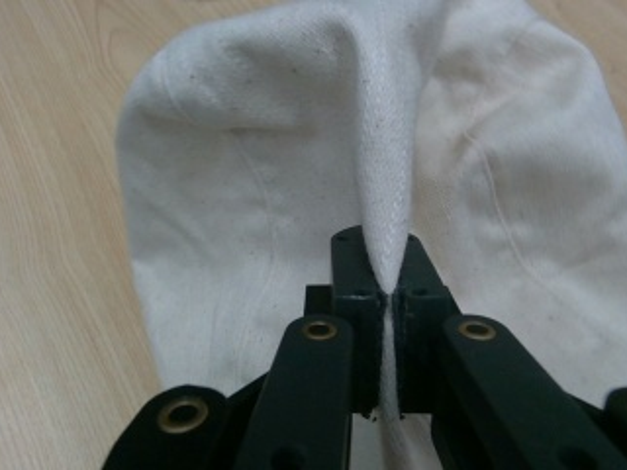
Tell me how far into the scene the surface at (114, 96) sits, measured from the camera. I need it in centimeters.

23.1 centimeters.

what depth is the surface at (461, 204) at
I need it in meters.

0.189 meters.

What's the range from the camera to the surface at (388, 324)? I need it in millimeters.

82 millimeters.

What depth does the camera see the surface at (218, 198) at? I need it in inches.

7.0 inches.

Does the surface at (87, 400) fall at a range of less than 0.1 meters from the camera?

No.

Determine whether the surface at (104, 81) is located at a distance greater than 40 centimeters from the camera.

No.

